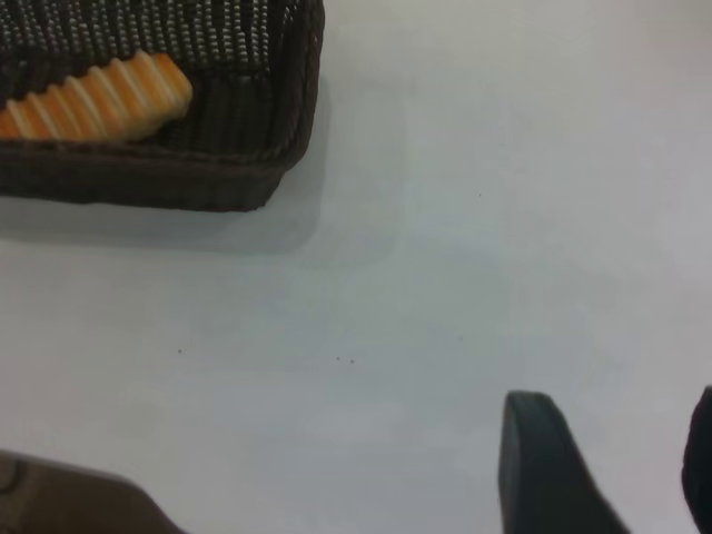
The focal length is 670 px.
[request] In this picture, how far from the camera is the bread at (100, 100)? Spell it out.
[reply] forty-nine centimetres
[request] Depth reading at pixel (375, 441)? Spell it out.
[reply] forty-three centimetres
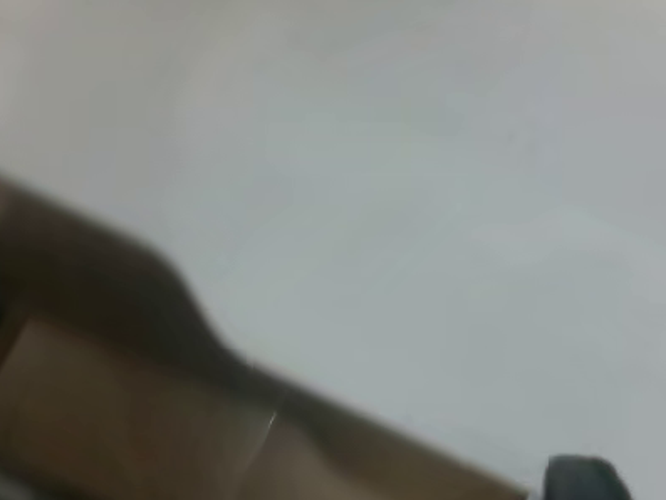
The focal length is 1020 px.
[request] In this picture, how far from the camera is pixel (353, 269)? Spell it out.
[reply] forty centimetres
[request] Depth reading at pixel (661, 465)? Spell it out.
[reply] thirty-eight centimetres
